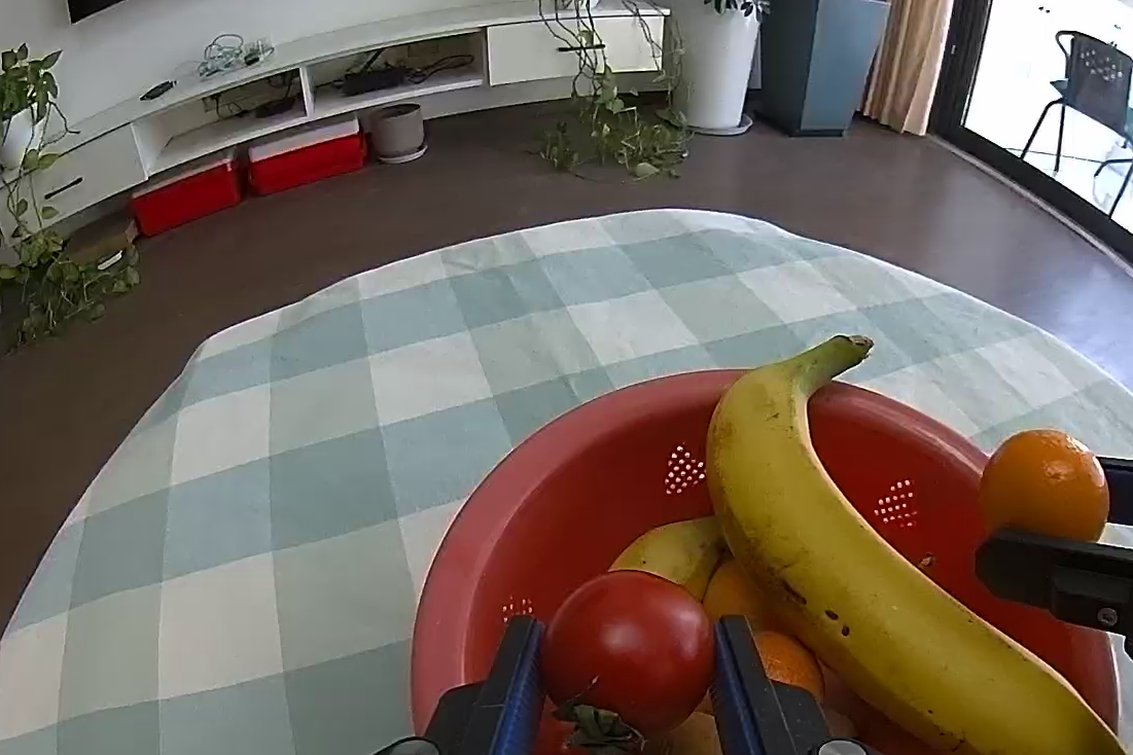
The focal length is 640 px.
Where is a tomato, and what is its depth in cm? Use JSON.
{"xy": [631, 643], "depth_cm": 10.4}
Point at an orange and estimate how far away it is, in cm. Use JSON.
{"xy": [1042, 480], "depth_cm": 13.1}
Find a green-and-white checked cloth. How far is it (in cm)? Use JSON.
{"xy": [219, 611], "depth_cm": 20.1}
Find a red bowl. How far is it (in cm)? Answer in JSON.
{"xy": [613, 467], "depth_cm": 20.1}
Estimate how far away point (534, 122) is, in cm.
183.5
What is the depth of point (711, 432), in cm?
18.5
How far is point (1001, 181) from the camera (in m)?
1.901
